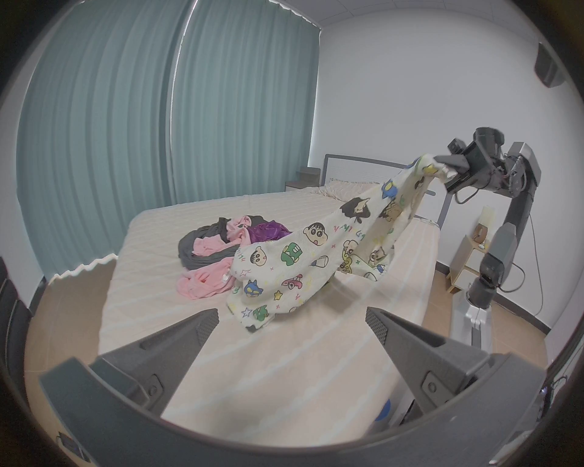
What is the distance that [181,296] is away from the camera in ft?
1.131

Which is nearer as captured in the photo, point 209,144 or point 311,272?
point 311,272

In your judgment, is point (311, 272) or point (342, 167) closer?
point (311, 272)

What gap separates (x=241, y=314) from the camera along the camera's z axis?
326mm

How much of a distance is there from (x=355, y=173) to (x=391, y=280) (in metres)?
1.452

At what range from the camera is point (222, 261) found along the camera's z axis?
40.4 centimetres

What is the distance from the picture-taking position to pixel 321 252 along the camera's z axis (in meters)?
0.275

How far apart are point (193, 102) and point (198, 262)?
1401mm

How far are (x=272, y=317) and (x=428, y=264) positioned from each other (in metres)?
0.707

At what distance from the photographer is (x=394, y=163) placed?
125.3 cm

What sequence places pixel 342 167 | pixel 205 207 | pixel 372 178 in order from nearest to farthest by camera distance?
1. pixel 205 207
2. pixel 372 178
3. pixel 342 167

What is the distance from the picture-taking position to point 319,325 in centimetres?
32.0

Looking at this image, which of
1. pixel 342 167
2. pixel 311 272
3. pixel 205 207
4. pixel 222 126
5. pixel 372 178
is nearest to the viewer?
pixel 311 272

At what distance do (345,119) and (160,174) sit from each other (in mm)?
1955

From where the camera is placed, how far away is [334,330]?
0.309m

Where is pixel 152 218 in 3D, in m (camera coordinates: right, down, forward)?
(-0.855, -0.096, 0.774)

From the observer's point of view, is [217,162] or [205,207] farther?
[217,162]

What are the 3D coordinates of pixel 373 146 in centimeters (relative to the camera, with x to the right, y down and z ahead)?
(85.1, -89.9, 137.4)

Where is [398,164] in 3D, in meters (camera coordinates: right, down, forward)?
(1.011, -0.651, 1.229)

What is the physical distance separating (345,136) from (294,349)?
1.988m

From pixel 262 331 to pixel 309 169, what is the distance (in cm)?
208.6

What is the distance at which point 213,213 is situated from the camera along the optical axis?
894 mm

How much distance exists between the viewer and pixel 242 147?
1.421 meters
